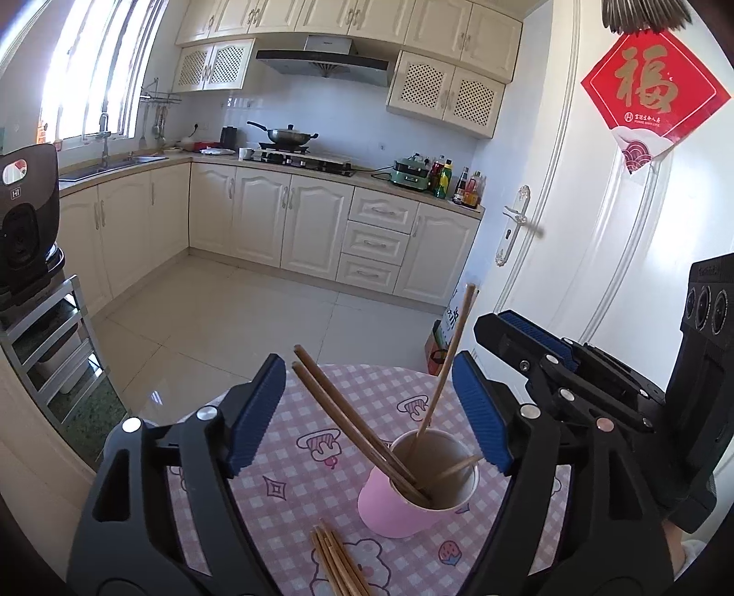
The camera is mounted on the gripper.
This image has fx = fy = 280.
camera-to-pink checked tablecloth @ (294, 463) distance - 25cm
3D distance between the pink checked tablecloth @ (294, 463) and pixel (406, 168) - 172cm
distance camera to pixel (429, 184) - 189cm
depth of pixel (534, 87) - 108cm
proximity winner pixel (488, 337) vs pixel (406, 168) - pixel (488, 337)
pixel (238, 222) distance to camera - 178cm
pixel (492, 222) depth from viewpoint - 151cm
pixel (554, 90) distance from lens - 52cm
